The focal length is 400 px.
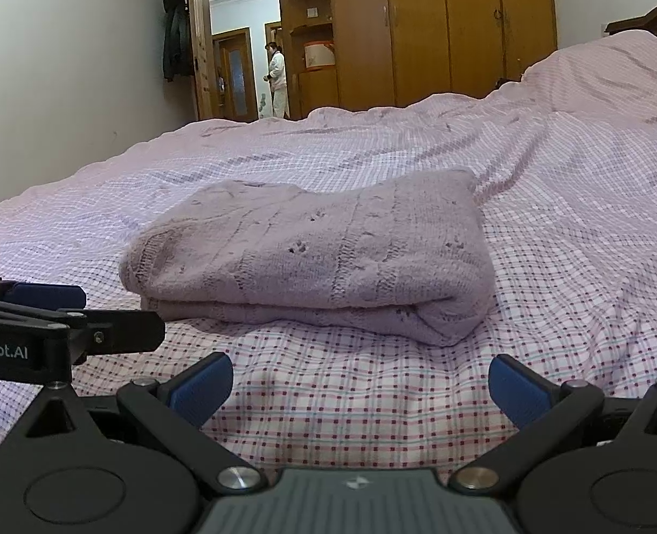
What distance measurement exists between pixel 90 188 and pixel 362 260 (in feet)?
2.39

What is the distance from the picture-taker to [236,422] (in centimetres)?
16.6

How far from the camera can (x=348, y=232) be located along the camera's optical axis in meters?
0.21

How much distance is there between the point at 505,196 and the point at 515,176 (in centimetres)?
6.7

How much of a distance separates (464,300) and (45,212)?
71.8 centimetres

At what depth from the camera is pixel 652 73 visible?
74.8cm

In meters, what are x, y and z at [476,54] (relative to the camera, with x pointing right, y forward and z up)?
(1.083, 2.574, 1.605)

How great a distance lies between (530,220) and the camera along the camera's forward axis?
0.36 m

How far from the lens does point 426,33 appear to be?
8.476ft

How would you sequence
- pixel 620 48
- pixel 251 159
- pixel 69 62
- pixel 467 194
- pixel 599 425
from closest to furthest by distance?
pixel 599 425 → pixel 467 194 → pixel 251 159 → pixel 620 48 → pixel 69 62

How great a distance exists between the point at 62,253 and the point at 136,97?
9.628 feet

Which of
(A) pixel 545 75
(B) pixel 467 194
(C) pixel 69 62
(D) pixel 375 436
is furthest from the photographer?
(C) pixel 69 62

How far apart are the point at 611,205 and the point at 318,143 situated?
64.5 centimetres

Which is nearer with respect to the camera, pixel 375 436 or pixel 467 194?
pixel 375 436

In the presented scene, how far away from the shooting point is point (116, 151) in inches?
100.77

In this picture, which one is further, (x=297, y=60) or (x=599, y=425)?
(x=297, y=60)

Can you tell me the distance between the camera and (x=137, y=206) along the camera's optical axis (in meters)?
0.54

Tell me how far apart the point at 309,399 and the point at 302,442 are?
0.02m

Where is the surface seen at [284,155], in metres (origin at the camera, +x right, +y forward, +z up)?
(-0.086, 0.751, 0.214)

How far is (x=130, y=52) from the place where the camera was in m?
2.57

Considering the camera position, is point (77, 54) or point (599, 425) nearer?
point (599, 425)

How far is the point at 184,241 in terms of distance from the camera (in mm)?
237

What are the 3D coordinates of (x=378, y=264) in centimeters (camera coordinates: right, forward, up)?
(2.4, 19.2, 0.1)
